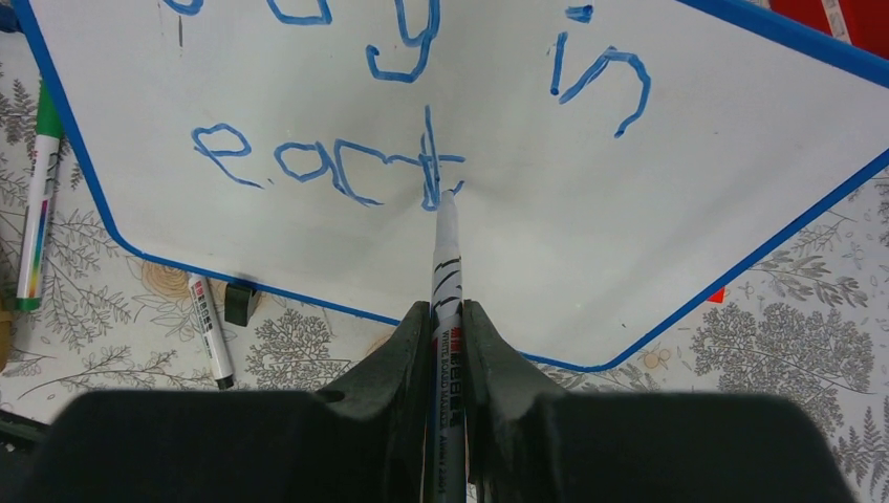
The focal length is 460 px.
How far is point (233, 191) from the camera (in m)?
0.204
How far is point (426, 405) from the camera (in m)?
0.109
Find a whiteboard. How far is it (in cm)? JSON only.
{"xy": [646, 130], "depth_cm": 15.9}
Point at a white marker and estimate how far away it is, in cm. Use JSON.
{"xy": [446, 444], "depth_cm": 10.5}
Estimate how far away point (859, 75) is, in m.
0.138
